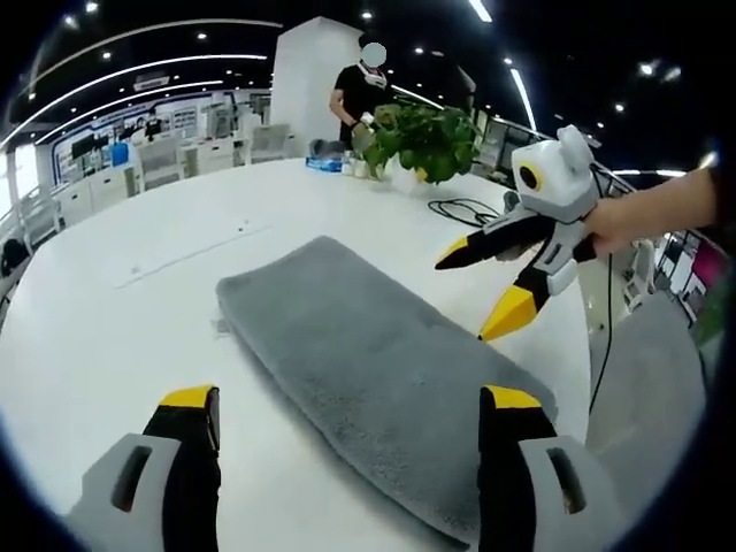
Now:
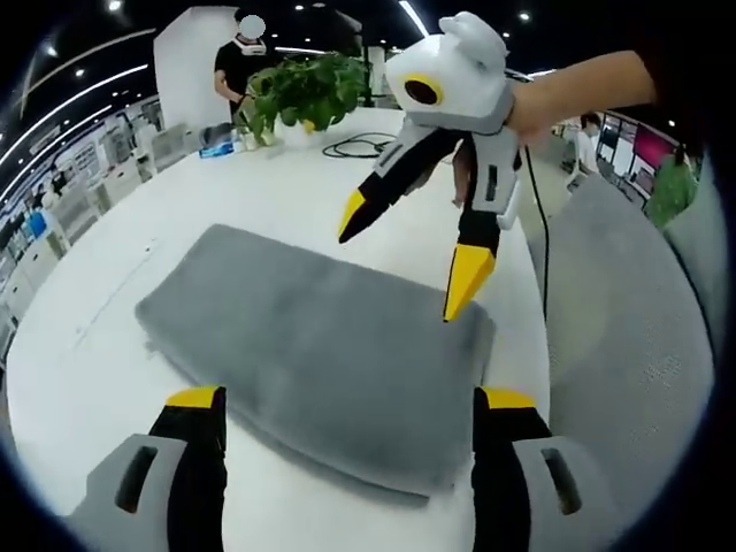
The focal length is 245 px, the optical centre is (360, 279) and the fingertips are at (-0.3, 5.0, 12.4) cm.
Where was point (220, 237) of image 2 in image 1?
[327, 249]
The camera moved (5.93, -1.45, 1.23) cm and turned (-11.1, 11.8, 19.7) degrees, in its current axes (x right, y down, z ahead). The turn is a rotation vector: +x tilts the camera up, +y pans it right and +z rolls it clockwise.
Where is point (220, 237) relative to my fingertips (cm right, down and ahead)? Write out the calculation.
Match in image 1: (327, 249)
Lens distortion: too large to triangulate
Estimated depth ~ 27.9 cm
Right of the camera ~ -18.3 cm
Down from the camera ~ -5.5 cm
From the fingertips = (right, down, depth) - fingertips = (-18.3, -5.5, 27.9) - (-0.3, 5.0, 12.4) = (-18.0, -10.5, 15.5) cm
Between the fingers? no
